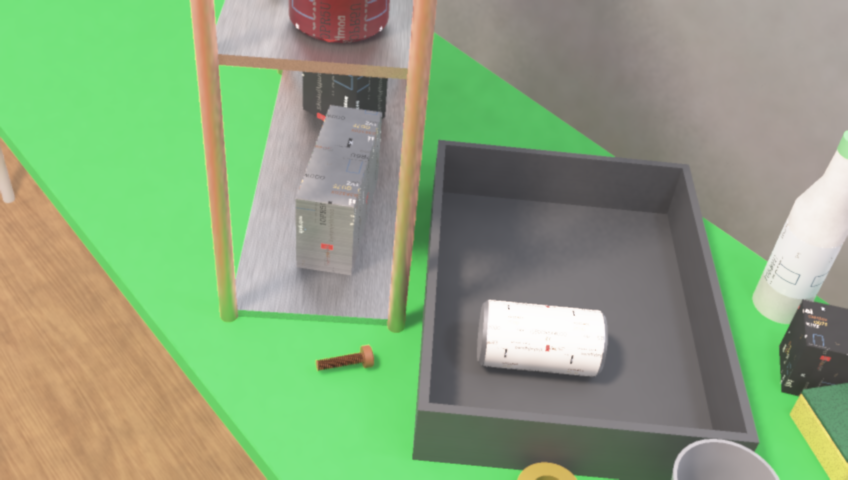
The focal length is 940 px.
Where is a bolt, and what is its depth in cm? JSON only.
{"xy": [348, 359], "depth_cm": 92.8}
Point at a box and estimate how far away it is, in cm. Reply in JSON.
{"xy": [338, 190], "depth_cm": 97.2}
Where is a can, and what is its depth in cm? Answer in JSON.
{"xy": [542, 338], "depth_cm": 90.8}
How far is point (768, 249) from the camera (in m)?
1.39
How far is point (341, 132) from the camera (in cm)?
104.7
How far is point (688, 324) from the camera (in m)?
1.02
